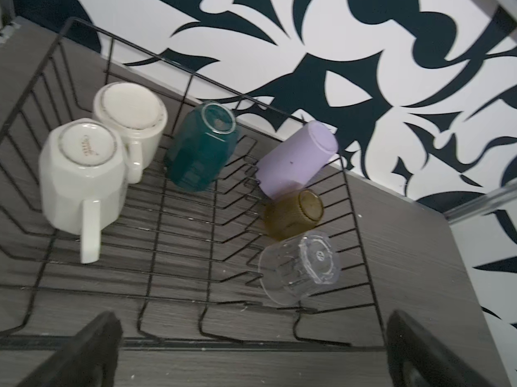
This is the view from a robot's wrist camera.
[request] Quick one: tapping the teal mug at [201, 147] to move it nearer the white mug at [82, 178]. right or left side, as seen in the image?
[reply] right
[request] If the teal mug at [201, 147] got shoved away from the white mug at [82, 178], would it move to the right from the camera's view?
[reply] yes
